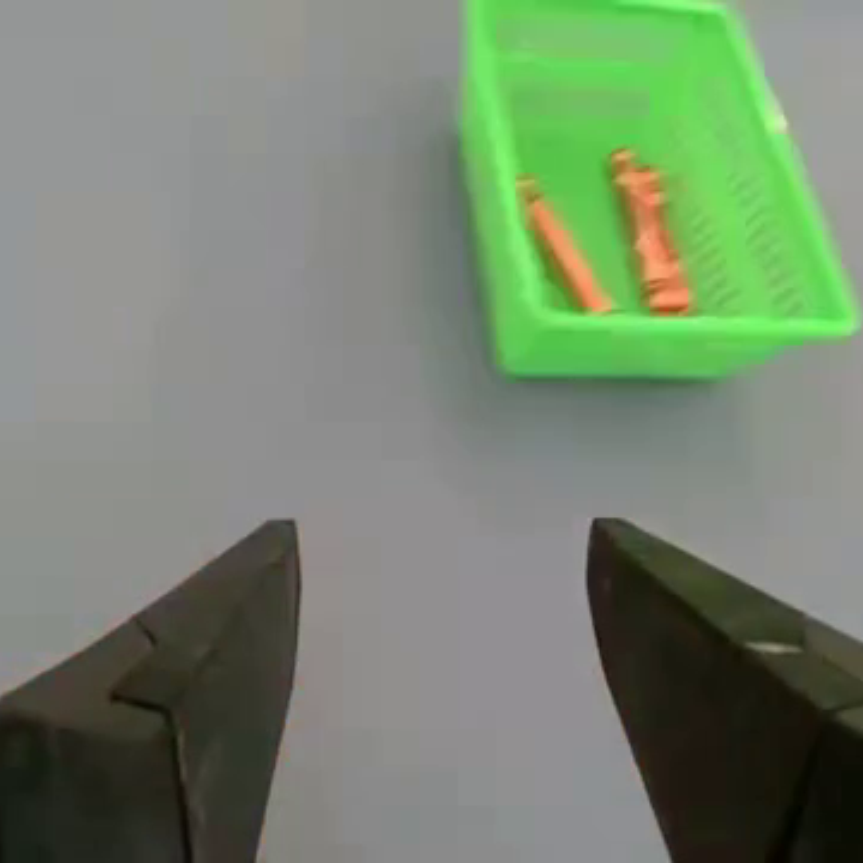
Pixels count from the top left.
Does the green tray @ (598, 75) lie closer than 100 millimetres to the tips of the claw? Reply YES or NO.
NO.
